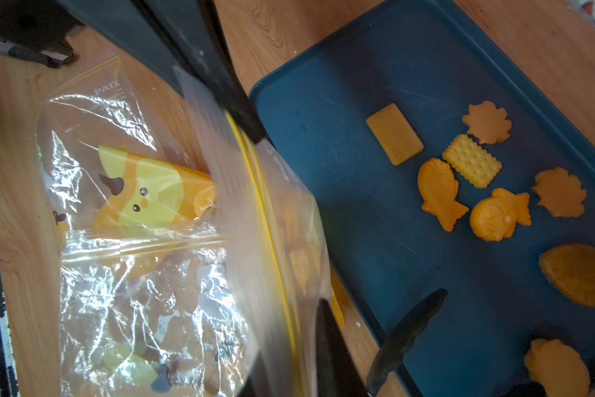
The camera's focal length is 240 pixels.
What move in the plane normal to the approach direction makes the tool tip face the blue tray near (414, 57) head-on? No need to be exact. Tell me briefly. Answer: Jog 0.13 meters right and 0.08 meters up.
How far forward of the tool tip is the blue tray, along the tool axis? No need to be exact. Tell me briefly. Answer: The blue tray is 0.24 meters ahead.
